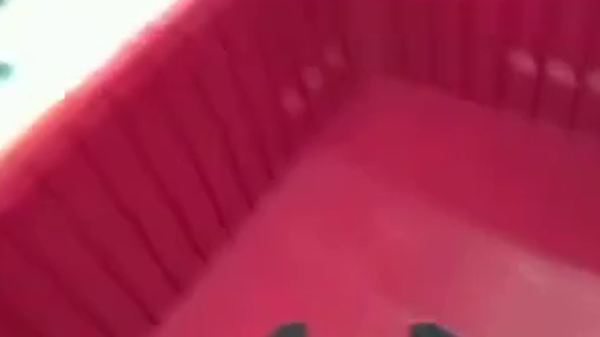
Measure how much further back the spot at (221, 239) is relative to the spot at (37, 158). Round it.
16cm
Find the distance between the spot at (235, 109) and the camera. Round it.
48cm
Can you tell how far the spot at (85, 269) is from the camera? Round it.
42cm
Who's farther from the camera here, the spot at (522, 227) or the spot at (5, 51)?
the spot at (5, 51)
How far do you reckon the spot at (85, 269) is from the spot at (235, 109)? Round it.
16cm
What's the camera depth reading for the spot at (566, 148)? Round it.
54cm
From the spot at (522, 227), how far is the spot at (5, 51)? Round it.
66cm
